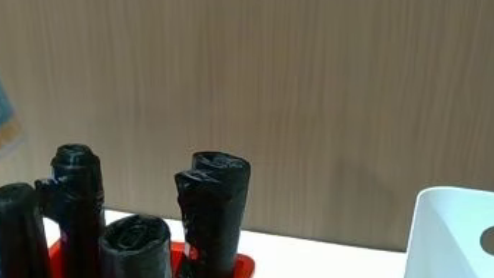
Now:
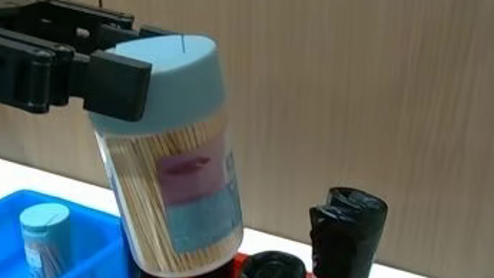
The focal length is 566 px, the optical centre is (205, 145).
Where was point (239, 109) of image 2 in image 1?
[106, 90]
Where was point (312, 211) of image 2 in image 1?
[178, 177]
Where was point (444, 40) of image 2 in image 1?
[295, 6]
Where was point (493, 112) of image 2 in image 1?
[345, 72]
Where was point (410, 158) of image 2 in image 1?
[275, 124]
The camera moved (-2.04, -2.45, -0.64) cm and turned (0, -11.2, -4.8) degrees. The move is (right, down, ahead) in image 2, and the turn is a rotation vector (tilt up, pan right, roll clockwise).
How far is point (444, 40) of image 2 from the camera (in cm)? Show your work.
Match in image 1: (295, 6)
Lens distortion: small
With the camera's turn undone = (295, 6) rotated by (0, 11.2, 4.8) degrees = (426, 12)
Disparity in y = 12 - 40 = -28 px
Pixels from centre = 12 - 145 = -133 px
Depth = (focal length * move down - pixels from centre * move ahead) / disparity = (566 * (-2.45) - (-133) * (-0.64)) / (-28) = (-1386.7 - 85.12) / (-28) = -1471.82 / (-28) = 52.6 cm
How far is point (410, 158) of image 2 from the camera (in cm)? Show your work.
Match in image 1: (275, 124)
Lens distortion: small
With the camera's turn undone = (275, 124) rotated by (0, 11.2, 4.8) degrees = (393, 134)
Disparity in y = 134 - 158 = -24 px
Pixels from centre = 134 - 145 = -11 px
Depth = (focal length * move down - pixels from centre * move ahead) / disparity = (566 * (-2.45) - (-11) * (-0.64)) / (-24) = (-1386.7 - 7.04) / (-24) = -1393.74 / (-24) = 58.1 cm
